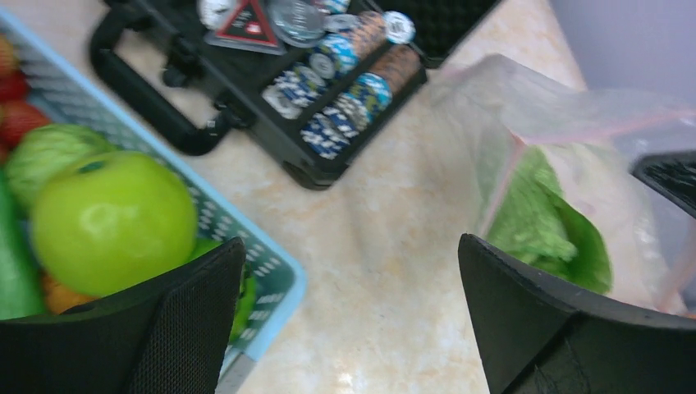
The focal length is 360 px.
Prompt: Operator question: is the green apple at (114, 221) on the right of the gripper? True or false?
Response: false

Prompt: Tell me the along-axis distance from the gripper's tips to the green apple at (114, 221). No need to be exact. Write numbers in words.
Response: two centimetres

Prompt: lateral offset of the long green cucumber at (22, 304) from the end effector's fingertips. No need to be exact. Write numbers in words.
Response: left nineteen centimetres

Prompt: What's the left-right separation from the fingertips to the light blue basket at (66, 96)? No need to be exact. Write numbers in words.
Response: left twenty centimetres

